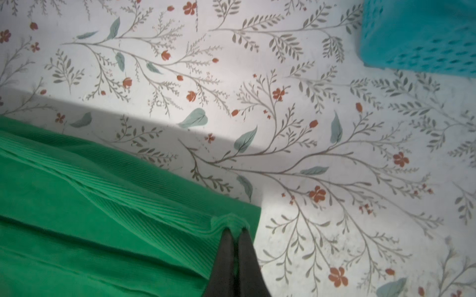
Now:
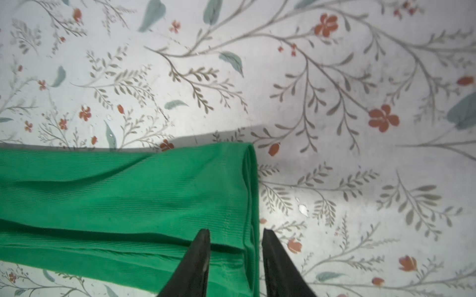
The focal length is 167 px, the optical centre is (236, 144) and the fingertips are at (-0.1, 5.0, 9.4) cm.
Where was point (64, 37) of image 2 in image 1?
[105, 92]
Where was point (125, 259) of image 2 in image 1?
out of view
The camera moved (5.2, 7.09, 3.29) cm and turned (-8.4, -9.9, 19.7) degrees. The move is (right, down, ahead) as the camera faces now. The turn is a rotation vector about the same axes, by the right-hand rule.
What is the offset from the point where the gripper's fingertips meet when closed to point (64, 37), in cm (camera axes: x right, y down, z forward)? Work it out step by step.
In image 1: (105, 92)
Lens distortion: small
Corrected for the turn = (105, 92) rotated by (8.4, 9.9, -19.7) degrees = (130, 112)
Disparity in y = 112 - 37 = 75 px
Pixels from centre = 112 - 144 = -32 px
Depth = (focal length * move down - pixels from centre * move ahead) / disparity = (167 * 7.09 - (-32) * 3.29) / 75 = (1184.03 - (-105.28)) / 75 = 1289.31 / 75 = 17.2 cm
Right of the camera ~ -17.9 cm
Down from the camera ~ -10.5 cm
From the fingertips = (right, down, depth) - fingertips = (-17.9, -10.5, 17.2) - (-0.1, 5.0, 9.4) = (-17.8, -15.5, 7.8) cm
Between the fingers? no
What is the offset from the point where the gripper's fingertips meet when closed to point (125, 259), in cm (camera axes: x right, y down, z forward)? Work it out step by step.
In image 1: out of view, so can't triangulate
Depth ~ 16.6 cm
Right of the camera ~ -11.1 cm
Down from the camera ~ 10.8 cm
From the fingertips = (right, down, depth) - fingertips = (-11.1, 10.8, 16.6) - (-0.1, 5.0, 9.4) = (-11.0, 5.8, 7.2) cm
Between the fingers? no
